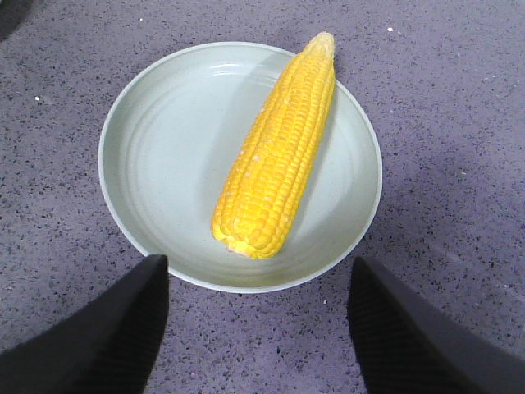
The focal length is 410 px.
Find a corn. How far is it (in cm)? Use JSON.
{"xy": [279, 156], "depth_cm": 25.1}
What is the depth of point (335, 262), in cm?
25.2
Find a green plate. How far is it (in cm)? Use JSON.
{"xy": [164, 148], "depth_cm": 29.1}
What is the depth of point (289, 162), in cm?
25.2
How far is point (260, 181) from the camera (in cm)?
24.3
